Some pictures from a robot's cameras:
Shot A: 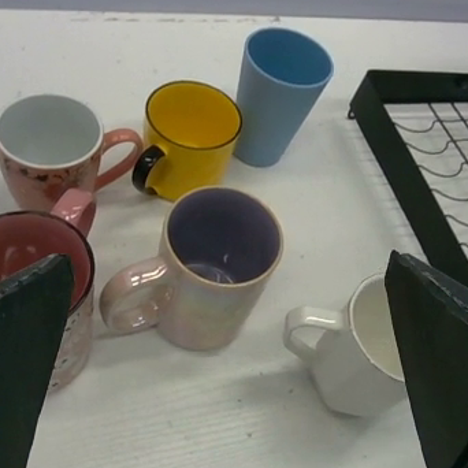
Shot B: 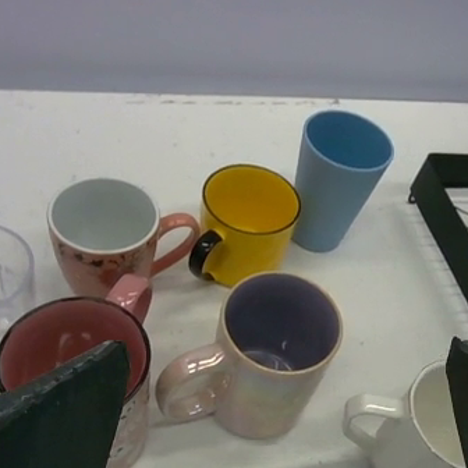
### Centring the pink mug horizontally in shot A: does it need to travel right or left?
right

